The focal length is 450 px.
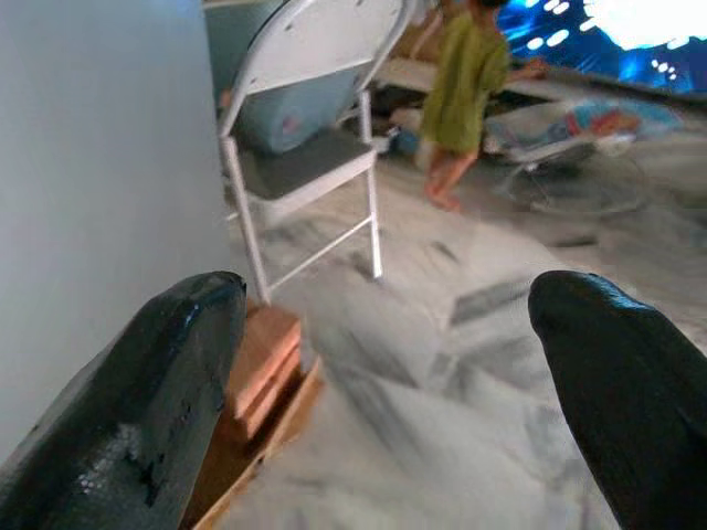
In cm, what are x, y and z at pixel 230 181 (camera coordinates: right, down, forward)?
(-21.5, -13.5, 78.1)

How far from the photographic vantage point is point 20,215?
34.3 centimetres

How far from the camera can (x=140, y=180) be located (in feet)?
1.527

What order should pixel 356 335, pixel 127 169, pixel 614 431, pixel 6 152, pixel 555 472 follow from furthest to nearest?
1. pixel 356 335
2. pixel 555 472
3. pixel 127 169
4. pixel 6 152
5. pixel 614 431

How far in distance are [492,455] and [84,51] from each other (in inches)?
36.15

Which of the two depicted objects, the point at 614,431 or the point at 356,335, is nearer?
the point at 614,431

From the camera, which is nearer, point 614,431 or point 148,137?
point 614,431

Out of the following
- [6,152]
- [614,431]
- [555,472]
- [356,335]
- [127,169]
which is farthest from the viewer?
[356,335]

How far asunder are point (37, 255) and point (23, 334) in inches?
2.60

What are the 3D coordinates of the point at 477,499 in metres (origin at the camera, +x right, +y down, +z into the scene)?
(0.232, 0.450, 0.832)

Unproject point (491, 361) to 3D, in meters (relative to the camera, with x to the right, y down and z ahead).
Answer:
(0.331, 0.248, 1.077)

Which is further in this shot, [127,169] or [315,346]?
[315,346]

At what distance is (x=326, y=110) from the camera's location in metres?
0.967

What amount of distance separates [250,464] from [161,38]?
0.655 meters

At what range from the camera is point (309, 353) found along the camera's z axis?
40.67 inches

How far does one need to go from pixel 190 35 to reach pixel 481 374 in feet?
2.934

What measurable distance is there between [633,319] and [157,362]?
7.3cm

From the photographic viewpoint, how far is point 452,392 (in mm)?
995

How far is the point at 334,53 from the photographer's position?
787mm

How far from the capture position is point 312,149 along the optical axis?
982 mm

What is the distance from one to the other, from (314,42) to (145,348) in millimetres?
736

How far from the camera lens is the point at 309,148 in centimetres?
98.3

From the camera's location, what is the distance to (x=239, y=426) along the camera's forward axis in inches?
30.50
